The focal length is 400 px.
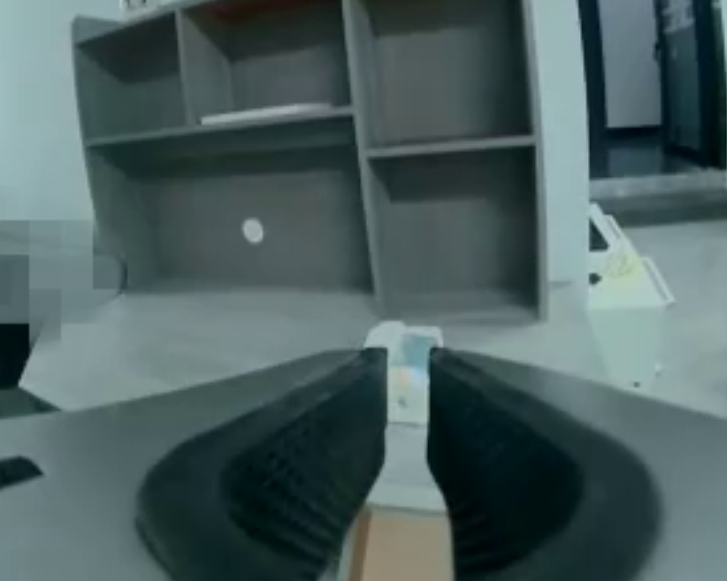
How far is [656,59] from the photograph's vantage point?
248.7 cm

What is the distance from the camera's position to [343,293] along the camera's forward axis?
750 mm

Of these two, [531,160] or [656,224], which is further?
[656,224]

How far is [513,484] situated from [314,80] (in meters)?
0.67

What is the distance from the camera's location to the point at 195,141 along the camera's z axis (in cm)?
72.8

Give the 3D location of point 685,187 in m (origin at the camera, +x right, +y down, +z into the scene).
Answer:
(2.570, -0.663, 2.563)

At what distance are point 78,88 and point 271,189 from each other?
46.8cm

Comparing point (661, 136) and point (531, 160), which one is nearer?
point (531, 160)

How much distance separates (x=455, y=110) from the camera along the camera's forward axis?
1.882 feet

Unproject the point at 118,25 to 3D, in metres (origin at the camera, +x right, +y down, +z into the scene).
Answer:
(-0.474, -0.450, 0.575)

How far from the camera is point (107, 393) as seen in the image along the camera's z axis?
52.6 centimetres

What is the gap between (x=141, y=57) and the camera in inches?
27.30

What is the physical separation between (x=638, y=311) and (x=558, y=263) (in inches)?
16.52

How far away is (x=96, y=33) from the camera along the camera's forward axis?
603 mm

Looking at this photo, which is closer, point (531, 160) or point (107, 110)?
point (531, 160)

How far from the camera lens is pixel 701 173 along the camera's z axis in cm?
248.7

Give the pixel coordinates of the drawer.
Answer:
[396,577]

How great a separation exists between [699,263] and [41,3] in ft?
10.19
